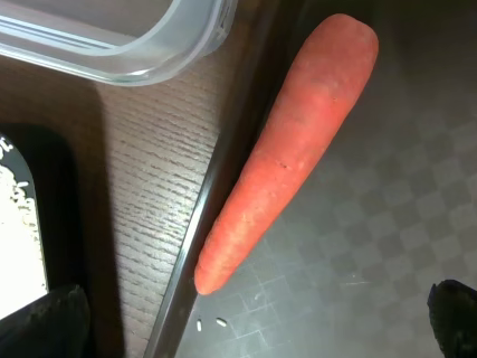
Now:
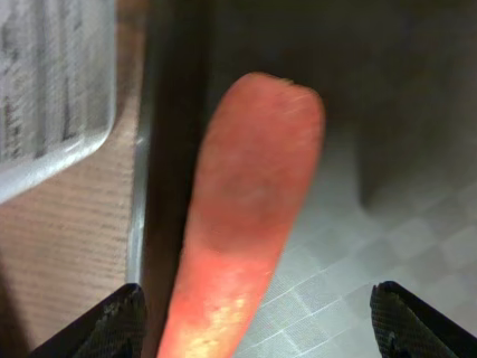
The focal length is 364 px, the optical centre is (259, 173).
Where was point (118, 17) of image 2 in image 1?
out of view
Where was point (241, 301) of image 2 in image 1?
[302, 164]
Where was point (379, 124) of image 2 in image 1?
[404, 72]
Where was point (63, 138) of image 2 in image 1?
[218, 26]
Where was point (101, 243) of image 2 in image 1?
[188, 128]
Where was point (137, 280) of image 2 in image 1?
[208, 161]
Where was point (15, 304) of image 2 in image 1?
[107, 168]
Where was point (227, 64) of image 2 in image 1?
[311, 11]
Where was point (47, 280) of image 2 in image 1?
[138, 151]
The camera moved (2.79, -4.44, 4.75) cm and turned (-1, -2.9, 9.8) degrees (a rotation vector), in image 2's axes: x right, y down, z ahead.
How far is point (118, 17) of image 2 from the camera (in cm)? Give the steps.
Same point in image 1: out of view, so can't triangulate
Estimated depth ≈ 10.8 cm
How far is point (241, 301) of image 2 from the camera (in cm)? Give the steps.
Same point in image 1: (302, 164)
Lens distortion: small
Without the rotation = (302, 164) rotated by (1, 2.9, -9.8) degrees = (318, 149)
Parallax in y = 149 - 301 = -152 px
Pixels from centre = 149 - 173 = -24 px
Depth = (focal length · move down - pixels from centre · move ahead) / parallax = (364 · (-4.44) - (-24) · 4.75) / (-152) = (-1616.16 - (-114)) / (-152) = -1502.16 / (-152) = 9.9 cm
